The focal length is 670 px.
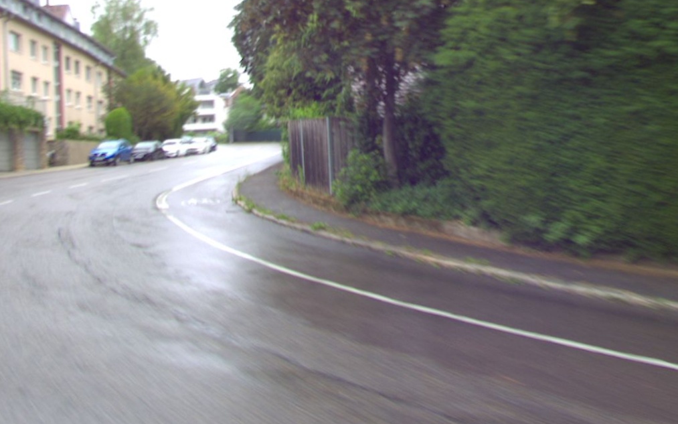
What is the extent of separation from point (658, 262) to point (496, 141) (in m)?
2.71

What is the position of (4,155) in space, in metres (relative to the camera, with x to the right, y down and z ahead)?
(-17.76, -2.94, 35.81)

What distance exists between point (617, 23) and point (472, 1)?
258 centimetres

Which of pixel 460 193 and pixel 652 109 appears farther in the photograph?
pixel 460 193

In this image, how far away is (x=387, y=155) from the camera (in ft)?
50.3

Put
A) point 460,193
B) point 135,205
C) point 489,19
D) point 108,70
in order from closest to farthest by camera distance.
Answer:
point 489,19 < point 460,193 < point 135,205 < point 108,70

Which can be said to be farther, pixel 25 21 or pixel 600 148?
pixel 25 21

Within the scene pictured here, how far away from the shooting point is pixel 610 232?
28.3 ft

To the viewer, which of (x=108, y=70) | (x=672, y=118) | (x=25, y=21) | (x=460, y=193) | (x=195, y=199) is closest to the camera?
(x=672, y=118)

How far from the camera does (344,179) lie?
1542 cm

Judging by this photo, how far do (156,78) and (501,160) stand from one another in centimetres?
6376

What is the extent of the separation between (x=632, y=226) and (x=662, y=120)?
136 centimetres

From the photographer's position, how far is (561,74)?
8759 millimetres

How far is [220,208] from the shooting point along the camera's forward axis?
1696 cm

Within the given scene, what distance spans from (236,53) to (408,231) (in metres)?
29.7

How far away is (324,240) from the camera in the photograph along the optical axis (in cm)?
1179

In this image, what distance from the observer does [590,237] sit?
8.90 metres

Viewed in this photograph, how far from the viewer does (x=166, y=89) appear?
68925 mm

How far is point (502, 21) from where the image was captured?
9406 millimetres

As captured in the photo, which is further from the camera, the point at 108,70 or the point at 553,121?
the point at 108,70

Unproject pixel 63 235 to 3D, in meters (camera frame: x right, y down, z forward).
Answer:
(-5.27, 0.41, 13.05)

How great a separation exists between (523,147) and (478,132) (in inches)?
33.9

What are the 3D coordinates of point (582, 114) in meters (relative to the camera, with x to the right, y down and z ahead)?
(3.21, -1.24, 8.63)
